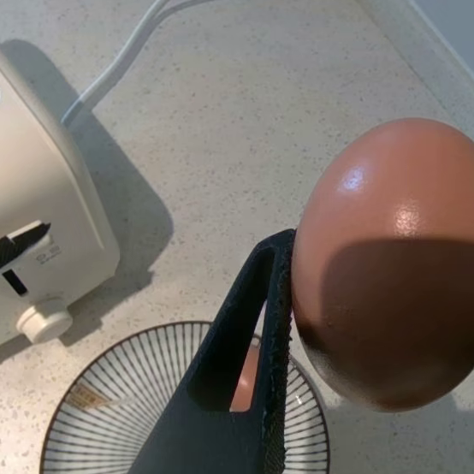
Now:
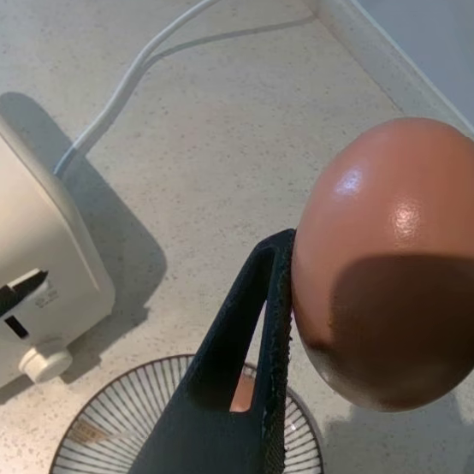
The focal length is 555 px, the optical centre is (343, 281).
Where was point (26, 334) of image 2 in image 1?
[25, 290]
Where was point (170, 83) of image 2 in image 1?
[183, 39]
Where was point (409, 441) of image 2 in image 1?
[418, 421]
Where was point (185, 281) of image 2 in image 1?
[192, 245]
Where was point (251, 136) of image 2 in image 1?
[265, 98]
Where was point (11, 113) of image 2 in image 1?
[18, 61]
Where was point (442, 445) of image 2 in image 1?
[452, 426]
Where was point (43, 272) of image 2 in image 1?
[44, 225]
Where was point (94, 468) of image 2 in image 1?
[92, 434]
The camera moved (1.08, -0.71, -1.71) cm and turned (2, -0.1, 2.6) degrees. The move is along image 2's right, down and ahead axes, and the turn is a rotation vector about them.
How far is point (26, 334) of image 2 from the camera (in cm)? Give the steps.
Match in image 1: (25, 290)
Lens distortion: small
Corrected for the turn = (25, 290) rotated by (-2, 0.1, -2.6) degrees = (27, 324)
Parallax in y = 324 − 334 = -10 px
Pixels from centre = 324 − 281 = 43 px
Depth = (focal length × move down − pixels from centre × move ahead) / parallax = (555 × (-0.71) − 43 × (-1.71)) / (-10) = (-394.05 − (-73.53)) / (-10) = -320.52 / (-10) = 32.1 cm
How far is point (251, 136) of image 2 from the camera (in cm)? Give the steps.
Match in image 1: (265, 98)
Lens distortion: small
Corrected for the turn = (265, 98) rotated by (-2, 0.1, -2.6) degrees = (259, 123)
Parallax in y = 123 − 136 = -13 px
Pixels from centre = 123 − 281 = -158 px
Depth = (focal length × move down − pixels from centre × move ahead) / parallax = (555 × (-0.71) − (-158) × (-1.71)) / (-13) = (-394.05 − 270.18) / (-13) = -664.23 / (-13) = 51.1 cm
